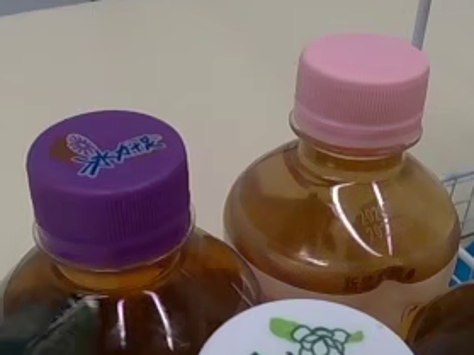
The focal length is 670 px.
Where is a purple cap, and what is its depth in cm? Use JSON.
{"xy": [107, 172], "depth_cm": 11.4}
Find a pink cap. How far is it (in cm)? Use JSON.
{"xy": [361, 90], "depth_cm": 14.1}
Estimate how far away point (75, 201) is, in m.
0.11
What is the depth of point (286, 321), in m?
0.08
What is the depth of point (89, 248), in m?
0.12
